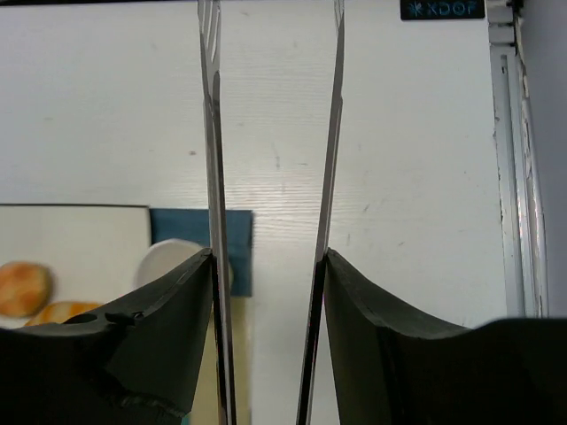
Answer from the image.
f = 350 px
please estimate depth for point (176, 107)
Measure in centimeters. 46.1cm
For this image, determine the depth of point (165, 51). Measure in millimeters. 470mm
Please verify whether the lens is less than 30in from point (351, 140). yes
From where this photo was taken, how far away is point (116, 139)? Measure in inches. 18.1in
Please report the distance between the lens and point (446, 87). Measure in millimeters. 443mm
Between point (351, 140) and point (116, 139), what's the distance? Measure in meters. 0.310m
